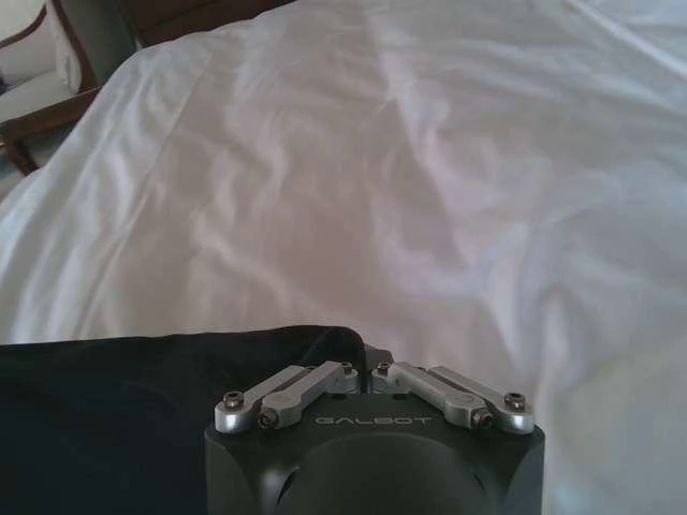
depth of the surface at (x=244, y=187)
54.2 centimeters
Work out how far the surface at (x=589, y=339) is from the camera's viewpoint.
28.6 centimeters
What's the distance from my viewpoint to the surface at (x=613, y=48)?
51.1 centimeters
